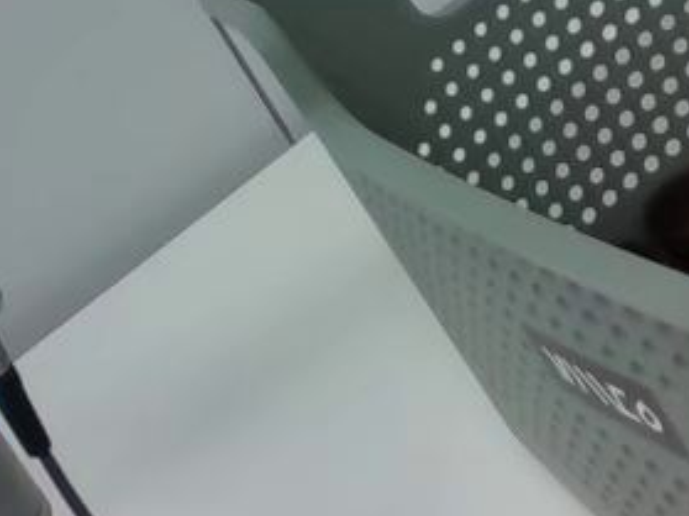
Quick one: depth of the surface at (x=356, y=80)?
Approximately 48.5 centimetres
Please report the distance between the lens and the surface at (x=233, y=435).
Approximately 61.1 centimetres
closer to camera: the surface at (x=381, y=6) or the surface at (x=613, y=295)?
The surface at (x=613, y=295)
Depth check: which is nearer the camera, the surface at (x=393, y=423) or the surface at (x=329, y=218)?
The surface at (x=393, y=423)
